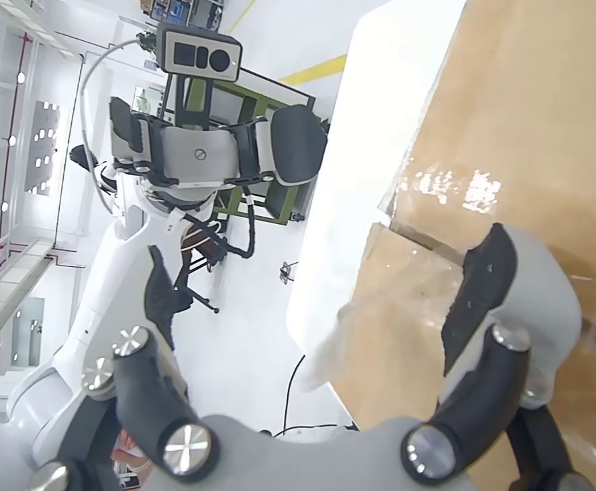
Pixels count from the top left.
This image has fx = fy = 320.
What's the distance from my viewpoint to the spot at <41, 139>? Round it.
567 cm
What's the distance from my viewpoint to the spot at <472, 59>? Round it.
13 cm
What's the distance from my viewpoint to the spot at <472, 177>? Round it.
13 cm
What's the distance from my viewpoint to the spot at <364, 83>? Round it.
51 cm
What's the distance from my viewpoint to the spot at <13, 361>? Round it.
586 cm
